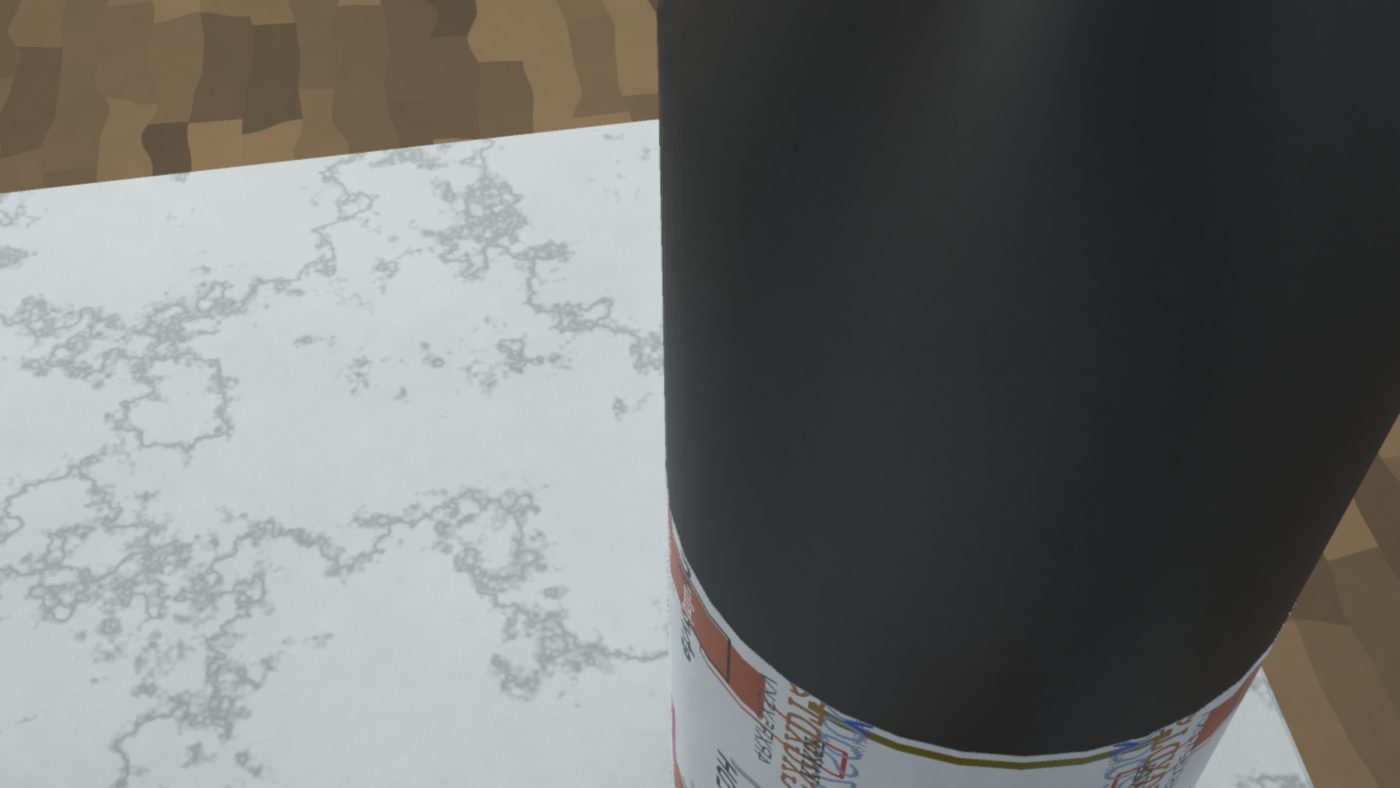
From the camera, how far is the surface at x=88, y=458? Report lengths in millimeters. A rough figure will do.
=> 419 millimeters
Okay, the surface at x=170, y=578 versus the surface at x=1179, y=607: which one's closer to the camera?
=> the surface at x=1179, y=607
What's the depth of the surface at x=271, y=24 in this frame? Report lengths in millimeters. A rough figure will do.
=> 1530 millimeters
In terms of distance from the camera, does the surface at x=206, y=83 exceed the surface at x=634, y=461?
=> yes
